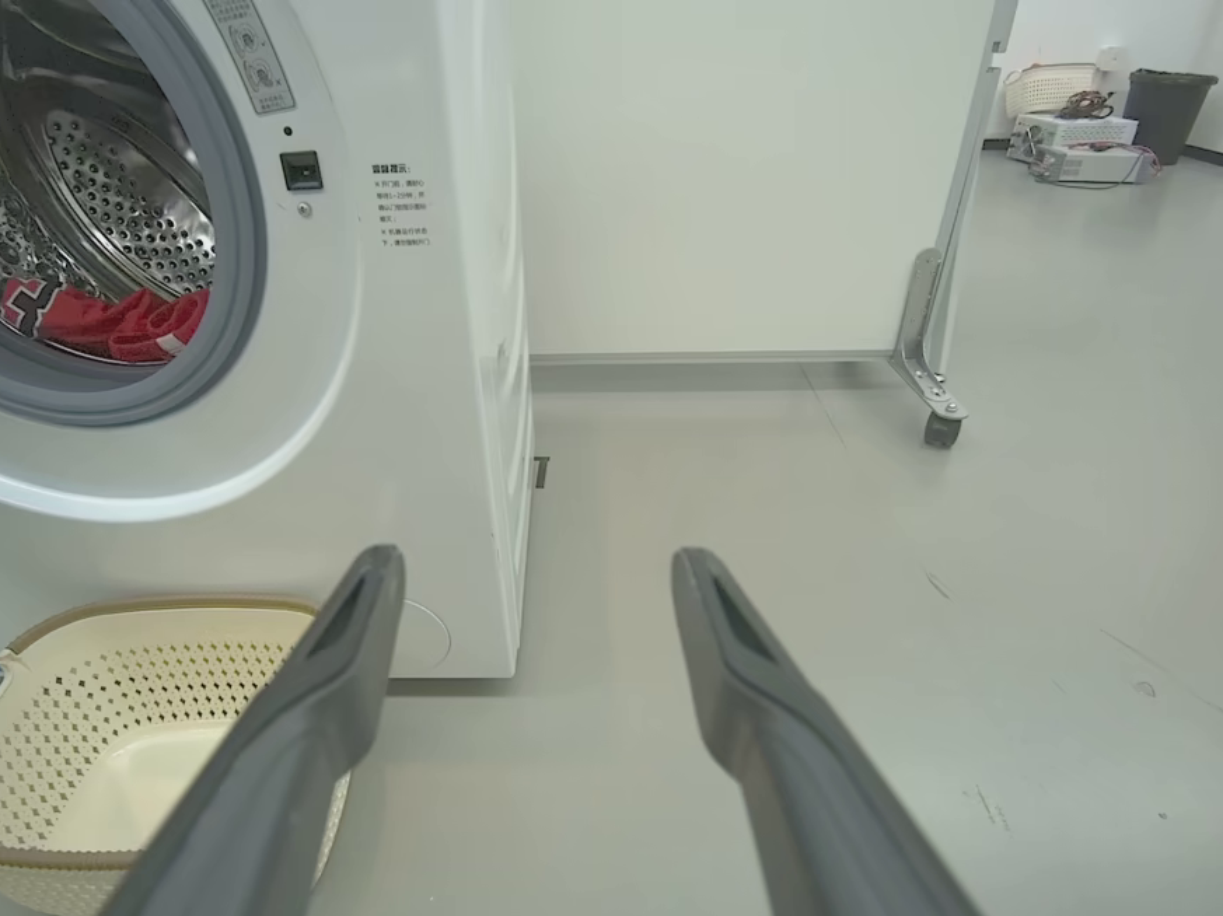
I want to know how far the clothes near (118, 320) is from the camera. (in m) I'd estimate 0.525 metres.
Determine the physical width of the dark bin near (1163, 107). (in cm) Just about 21.5 centimetres.
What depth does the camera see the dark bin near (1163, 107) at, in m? Roughly 1.943 metres from the viewpoint.
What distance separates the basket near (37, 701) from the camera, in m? Estimated at 0.535 metres.
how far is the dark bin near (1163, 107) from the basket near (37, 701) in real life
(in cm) About 311.6 centimetres.
